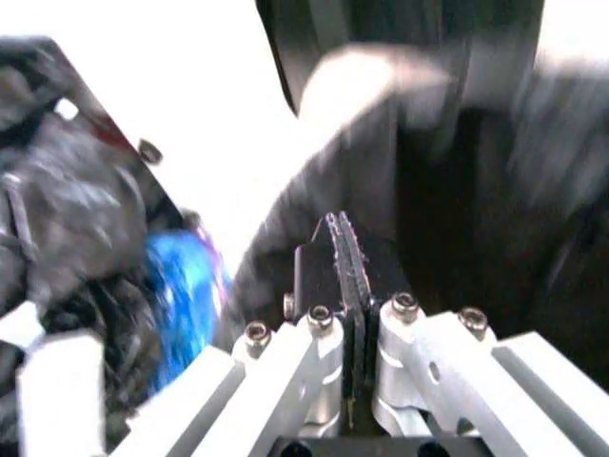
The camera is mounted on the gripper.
The distance between the lens and point column 64, row 372 is 5.9 inches.
The direct distance between point column 367, row 47 and point column 257, row 209 works out to 14.3 inches.
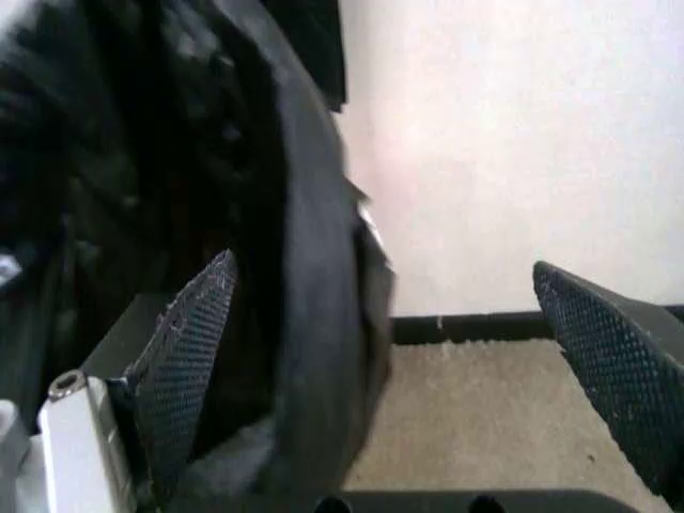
The distance between the lens and point column 169, row 321 is 3.2 inches.
The direct distance between point column 617, row 327 and point column 169, row 321 works out to 4.2 inches.
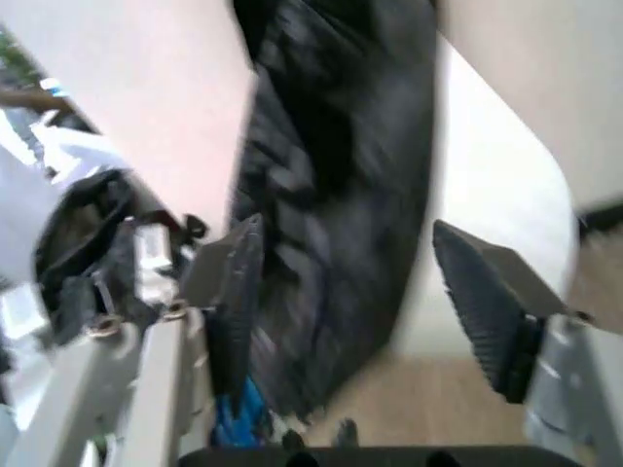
The distance between the lens and point column 245, row 85 is 21.5 inches.
The direct distance between point column 497, row 84 and point column 245, row 85 works out to 15.7 inches.
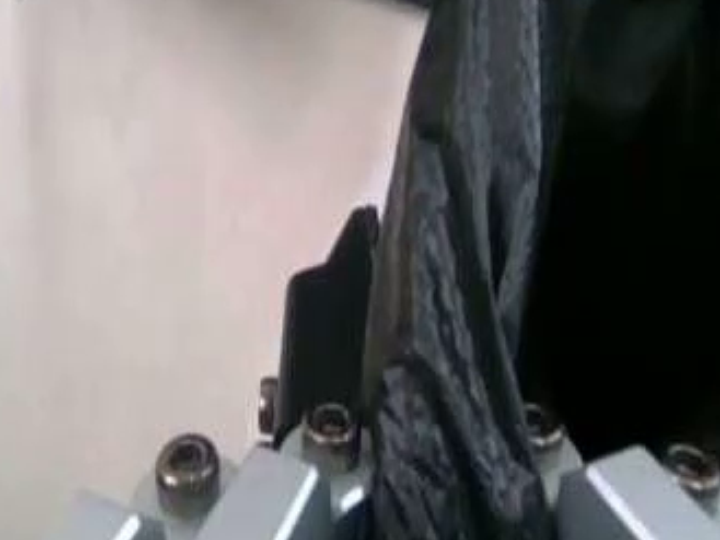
The distance between the lens and point column 311, row 90 is 18.1 inches.
The direct distance between point column 261, row 178 and point column 230, row 235 works out to 1.4 inches.
